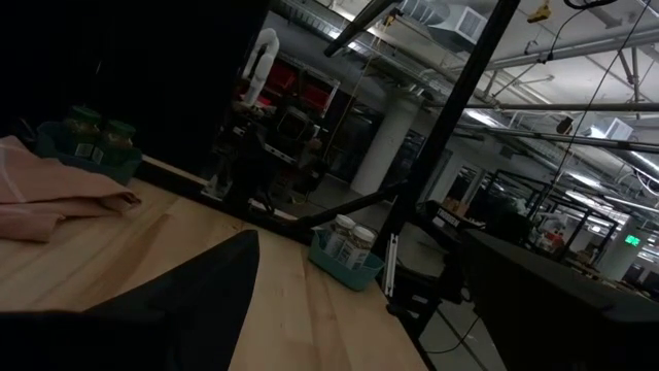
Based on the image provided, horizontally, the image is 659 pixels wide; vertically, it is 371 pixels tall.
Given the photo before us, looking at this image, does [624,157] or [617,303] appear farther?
[624,157]

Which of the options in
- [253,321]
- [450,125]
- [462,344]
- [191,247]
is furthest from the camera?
[462,344]

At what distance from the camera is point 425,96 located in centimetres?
498.0

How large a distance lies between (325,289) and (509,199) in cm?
465.6

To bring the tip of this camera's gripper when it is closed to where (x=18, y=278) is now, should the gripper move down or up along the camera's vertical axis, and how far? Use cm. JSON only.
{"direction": "down", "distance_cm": 7.0}

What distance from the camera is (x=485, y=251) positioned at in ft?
0.303

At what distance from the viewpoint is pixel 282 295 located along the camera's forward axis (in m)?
0.533

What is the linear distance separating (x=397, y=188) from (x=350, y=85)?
14.547 ft

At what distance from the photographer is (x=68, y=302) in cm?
33.0

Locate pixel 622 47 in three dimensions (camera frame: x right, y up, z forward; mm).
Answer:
(2241, 1085, 2546)

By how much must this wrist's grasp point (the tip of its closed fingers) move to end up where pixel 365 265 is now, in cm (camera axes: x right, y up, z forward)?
(6.3, -15.0, 62.7)

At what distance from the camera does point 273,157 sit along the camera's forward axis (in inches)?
23.43

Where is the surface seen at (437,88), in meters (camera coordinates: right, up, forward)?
(1.521, 1.453, 4.803)

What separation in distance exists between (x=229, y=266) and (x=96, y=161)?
657 millimetres

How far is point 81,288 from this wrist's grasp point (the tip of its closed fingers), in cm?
38.1

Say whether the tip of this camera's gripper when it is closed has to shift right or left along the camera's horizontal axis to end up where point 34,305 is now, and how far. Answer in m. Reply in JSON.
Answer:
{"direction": "left", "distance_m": 0.289}

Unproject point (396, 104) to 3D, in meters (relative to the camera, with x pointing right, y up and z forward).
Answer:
(0.953, 1.230, 4.876)

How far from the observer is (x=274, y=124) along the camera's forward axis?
631mm

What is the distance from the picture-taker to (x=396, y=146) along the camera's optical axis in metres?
4.898

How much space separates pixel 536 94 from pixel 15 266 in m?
4.899

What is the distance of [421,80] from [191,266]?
5.118m

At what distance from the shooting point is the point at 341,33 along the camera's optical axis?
4.349 meters

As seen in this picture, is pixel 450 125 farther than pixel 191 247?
Yes

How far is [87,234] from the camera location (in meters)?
0.443

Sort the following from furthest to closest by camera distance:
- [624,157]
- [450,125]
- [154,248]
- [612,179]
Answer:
[612,179] > [624,157] > [450,125] > [154,248]

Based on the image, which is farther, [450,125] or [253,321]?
[450,125]

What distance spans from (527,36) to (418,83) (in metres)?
1.705
